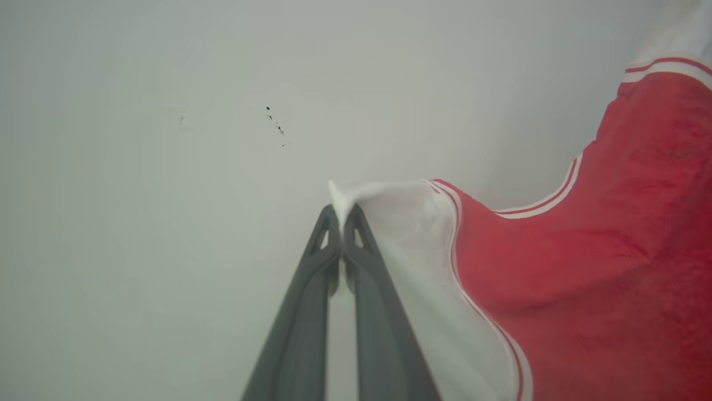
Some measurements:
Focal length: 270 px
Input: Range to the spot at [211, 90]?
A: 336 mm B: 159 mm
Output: A
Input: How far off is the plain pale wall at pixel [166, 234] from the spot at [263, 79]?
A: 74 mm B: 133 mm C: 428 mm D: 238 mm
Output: D
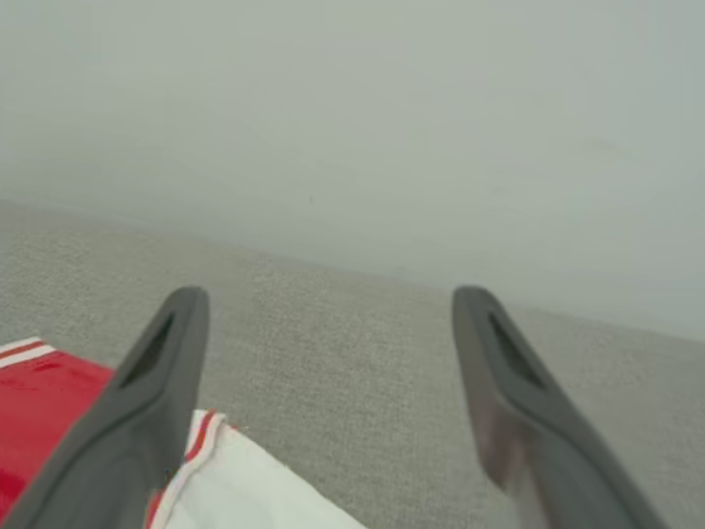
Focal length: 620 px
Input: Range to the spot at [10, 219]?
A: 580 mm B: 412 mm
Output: B
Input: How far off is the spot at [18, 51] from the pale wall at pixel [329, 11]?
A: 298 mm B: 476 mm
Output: A
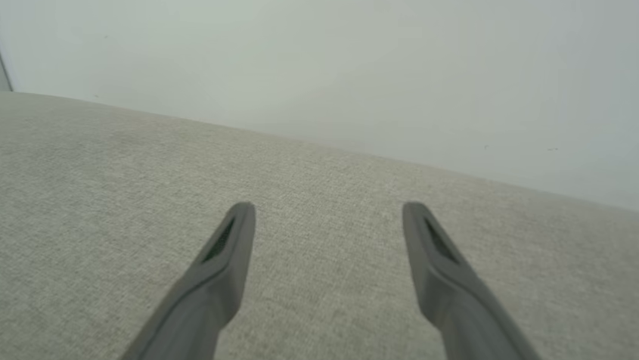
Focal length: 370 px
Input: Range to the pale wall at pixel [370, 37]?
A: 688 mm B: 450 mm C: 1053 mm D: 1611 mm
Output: B
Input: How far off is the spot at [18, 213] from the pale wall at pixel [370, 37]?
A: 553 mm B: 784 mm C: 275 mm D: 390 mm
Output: D
